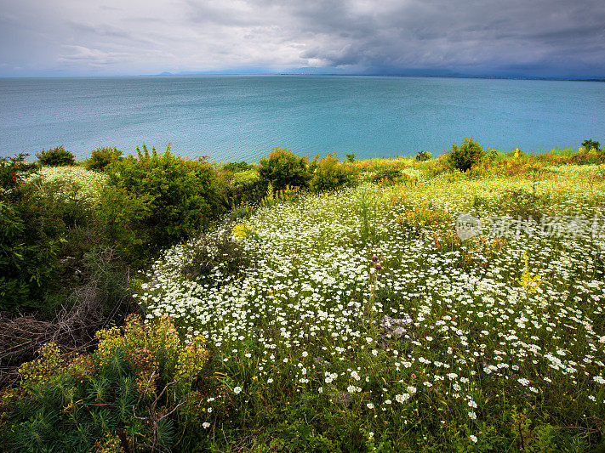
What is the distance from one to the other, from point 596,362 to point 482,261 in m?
3.07

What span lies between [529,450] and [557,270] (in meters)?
4.09

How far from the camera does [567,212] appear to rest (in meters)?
8.40

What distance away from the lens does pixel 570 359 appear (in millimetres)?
3851

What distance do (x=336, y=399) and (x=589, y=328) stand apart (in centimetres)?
373

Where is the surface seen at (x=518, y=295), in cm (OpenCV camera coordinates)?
(371, 118, 499)

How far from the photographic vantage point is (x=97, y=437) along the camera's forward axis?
2.51 m

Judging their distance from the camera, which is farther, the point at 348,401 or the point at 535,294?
the point at 535,294

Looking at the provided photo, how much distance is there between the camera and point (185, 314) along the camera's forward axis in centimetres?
536

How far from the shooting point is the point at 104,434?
8.27 feet

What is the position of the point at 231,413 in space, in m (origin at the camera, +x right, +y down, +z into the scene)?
(-0.82, 2.16, 3.38)

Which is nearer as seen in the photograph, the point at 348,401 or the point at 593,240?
the point at 348,401

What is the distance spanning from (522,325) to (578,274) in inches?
122

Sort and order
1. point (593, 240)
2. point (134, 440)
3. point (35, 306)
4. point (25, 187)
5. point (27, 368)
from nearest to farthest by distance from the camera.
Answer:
point (134, 440) < point (27, 368) < point (35, 306) < point (25, 187) < point (593, 240)

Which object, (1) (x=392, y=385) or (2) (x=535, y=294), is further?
(2) (x=535, y=294)

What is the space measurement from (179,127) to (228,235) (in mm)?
61989

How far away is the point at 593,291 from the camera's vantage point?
509cm

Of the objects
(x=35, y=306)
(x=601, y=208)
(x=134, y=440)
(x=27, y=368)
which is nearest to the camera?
(x=134, y=440)

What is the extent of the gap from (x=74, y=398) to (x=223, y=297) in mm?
3028

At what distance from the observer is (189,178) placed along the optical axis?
9.13m

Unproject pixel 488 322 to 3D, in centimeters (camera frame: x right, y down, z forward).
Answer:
(295, 152, 461)

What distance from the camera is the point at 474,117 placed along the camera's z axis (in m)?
70.2

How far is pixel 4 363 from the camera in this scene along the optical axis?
3.58m
